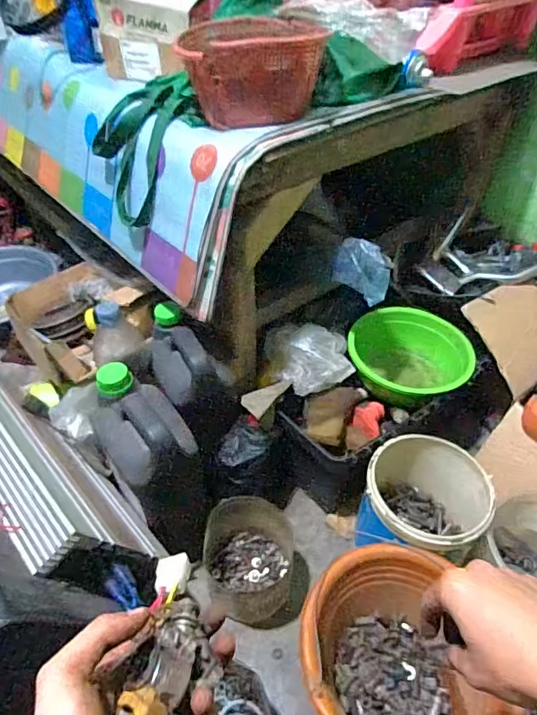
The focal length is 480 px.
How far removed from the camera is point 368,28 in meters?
0.643

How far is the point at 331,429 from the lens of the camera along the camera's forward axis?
29.73 inches

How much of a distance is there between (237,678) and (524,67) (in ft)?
3.424

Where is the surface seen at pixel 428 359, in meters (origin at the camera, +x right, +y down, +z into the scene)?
(0.318, 0.003, 0.965)

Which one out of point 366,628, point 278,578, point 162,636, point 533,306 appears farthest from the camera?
point 533,306

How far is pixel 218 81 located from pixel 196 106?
0.091 m

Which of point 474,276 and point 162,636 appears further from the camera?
point 474,276

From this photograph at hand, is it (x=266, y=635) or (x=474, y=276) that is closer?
(x=266, y=635)

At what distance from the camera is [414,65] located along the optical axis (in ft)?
2.356

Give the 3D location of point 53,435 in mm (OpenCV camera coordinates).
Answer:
(-310, 112, 698)

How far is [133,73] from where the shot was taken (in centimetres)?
80.3

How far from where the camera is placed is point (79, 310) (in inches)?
36.96

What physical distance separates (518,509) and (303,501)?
0.362 m

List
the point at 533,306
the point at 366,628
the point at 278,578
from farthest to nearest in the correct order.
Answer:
1. the point at 533,306
2. the point at 278,578
3. the point at 366,628

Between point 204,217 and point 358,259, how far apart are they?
26.1 cm

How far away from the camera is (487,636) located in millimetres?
307

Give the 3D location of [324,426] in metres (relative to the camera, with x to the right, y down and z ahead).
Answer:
(0.088, 0.108, 0.760)

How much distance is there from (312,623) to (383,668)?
0.163 metres

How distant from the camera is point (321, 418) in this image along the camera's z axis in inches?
30.37

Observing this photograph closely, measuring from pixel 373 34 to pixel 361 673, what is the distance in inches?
33.85

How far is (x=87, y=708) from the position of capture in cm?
25.1

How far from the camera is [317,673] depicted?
555 mm

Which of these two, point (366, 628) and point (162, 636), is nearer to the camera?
point (162, 636)
